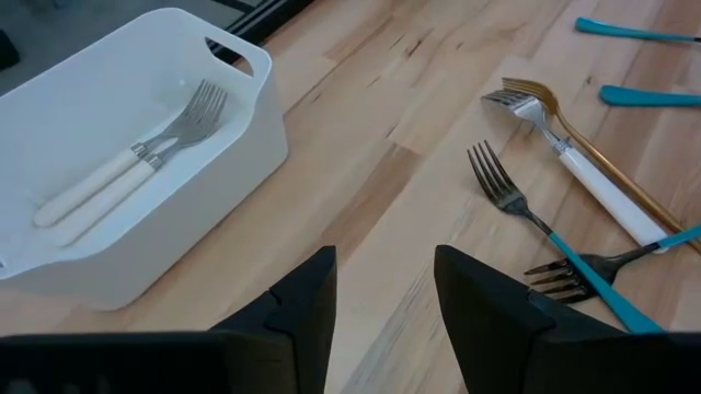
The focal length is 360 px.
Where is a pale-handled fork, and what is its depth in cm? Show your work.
Position in the image: (64, 203)
Edge pixels: (42, 225), (210, 94)
Apparent span = sqrt((210 - 42)^2 + (225 - 94)^2) = 213 px
Real span: about 16.2 cm
Depth = focal length * real span / apparent span = 360 * 16.2 / 213 = 27.4 cm
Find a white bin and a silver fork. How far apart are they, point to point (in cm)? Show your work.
White bin: pixel (107, 97), depth: about 27.4 cm
Silver fork: pixel (524, 105), depth: about 26.9 cm
Offset across the image: about 32.2 cm
Depth offset = 27.4 - 26.9 = 0.5 cm
Total distance = sqrt(offset across the image^2 + depth offset^2) = sqrt(32.2^2 + 0.5^2) = 32.2 cm
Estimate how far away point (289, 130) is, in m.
0.303
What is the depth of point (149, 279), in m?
0.231
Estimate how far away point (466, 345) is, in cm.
8.4
